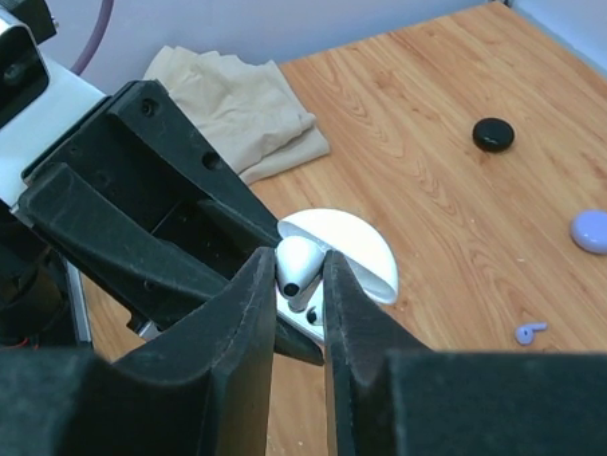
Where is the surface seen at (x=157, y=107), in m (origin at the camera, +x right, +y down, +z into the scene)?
(-0.058, -0.048, 0.208)

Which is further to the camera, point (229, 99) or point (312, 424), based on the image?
point (229, 99)

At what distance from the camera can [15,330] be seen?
467mm

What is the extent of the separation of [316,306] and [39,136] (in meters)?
0.128

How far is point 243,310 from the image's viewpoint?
0.101 meters

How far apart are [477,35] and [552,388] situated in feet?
2.722

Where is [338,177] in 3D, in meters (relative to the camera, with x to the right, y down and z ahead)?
(0.041, -0.059, 0.602)

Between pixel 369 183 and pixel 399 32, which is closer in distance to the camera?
pixel 369 183

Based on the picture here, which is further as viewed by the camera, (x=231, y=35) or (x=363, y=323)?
(x=231, y=35)

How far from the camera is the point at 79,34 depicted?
0.637m

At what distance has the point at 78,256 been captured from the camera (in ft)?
0.671

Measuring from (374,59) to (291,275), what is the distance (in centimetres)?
66.4

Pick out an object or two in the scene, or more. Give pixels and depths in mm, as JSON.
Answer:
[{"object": "case lid", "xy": [354, 248], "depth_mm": 172}, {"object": "lavender earbud", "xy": [529, 333], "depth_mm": 462}]

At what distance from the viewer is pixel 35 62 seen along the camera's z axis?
0.191m

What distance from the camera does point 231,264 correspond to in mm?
256

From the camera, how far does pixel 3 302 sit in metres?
0.409

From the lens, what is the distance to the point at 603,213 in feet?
1.709

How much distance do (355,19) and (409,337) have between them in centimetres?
77.5
